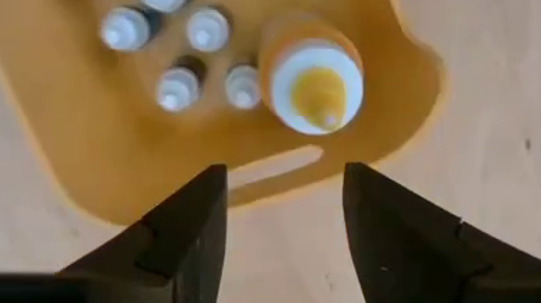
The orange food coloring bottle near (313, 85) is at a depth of 135mm.
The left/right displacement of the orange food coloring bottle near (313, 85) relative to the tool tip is 9mm to the right.
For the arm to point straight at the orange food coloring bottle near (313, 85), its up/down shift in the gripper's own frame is 14mm up.
